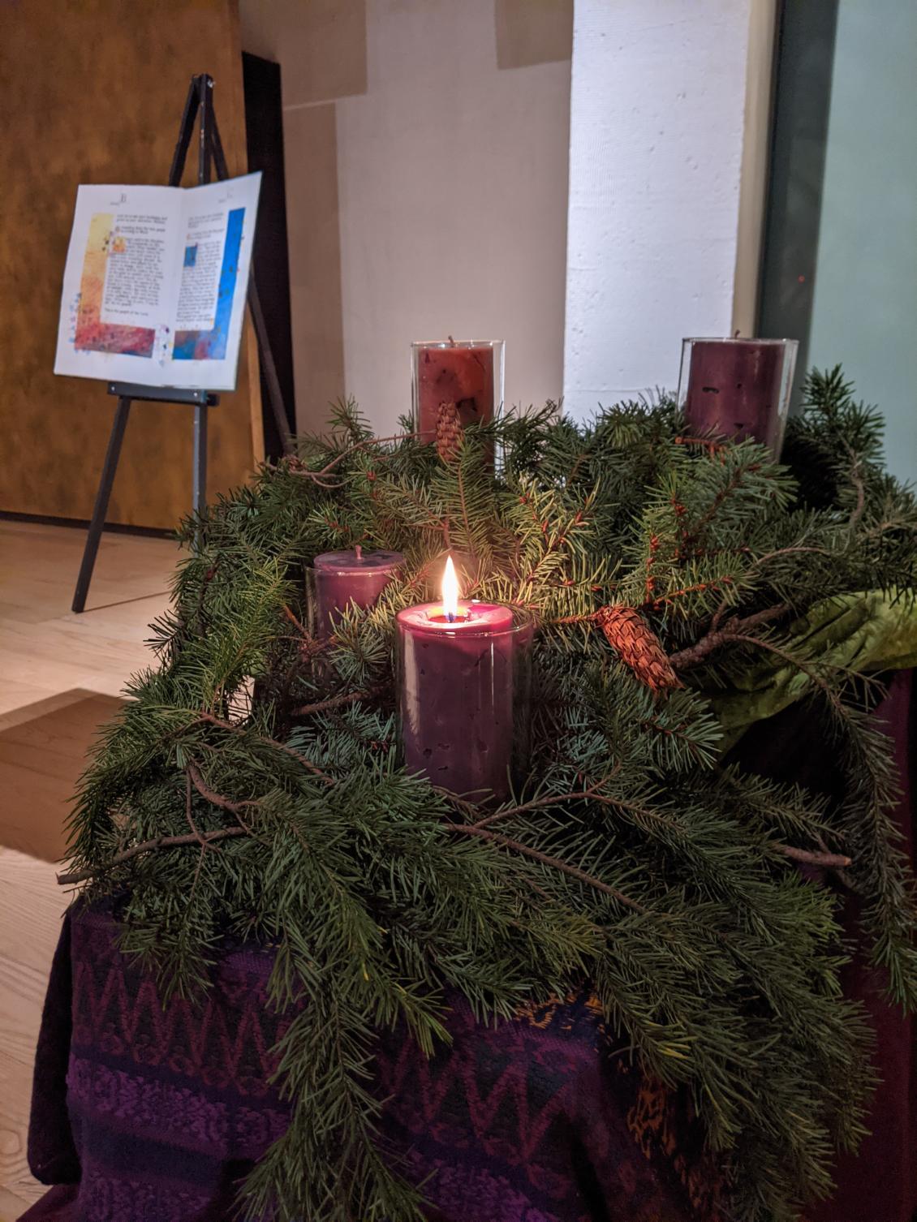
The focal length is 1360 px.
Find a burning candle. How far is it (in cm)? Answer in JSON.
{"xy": [463, 690], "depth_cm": 85.5}
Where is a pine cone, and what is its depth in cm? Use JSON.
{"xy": [637, 647], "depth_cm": 86.8}
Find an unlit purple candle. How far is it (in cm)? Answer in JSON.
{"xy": [738, 388], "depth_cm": 104.0}
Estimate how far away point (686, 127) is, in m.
1.345
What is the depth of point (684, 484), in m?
0.932
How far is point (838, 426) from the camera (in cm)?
106.8
